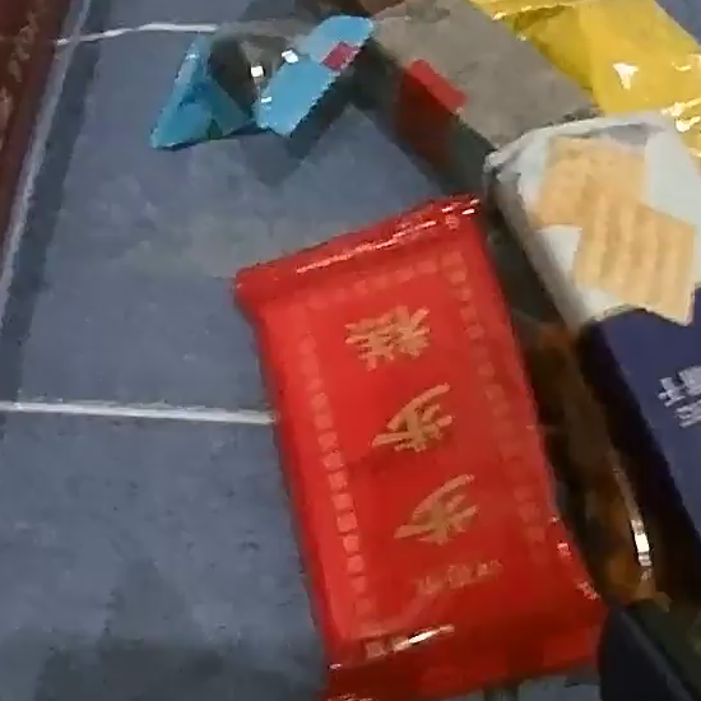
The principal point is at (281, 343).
position of the red packet wrt camera, x right, y down, z forward, units cm?
Answer: (3.3, 3.8, 14.1)
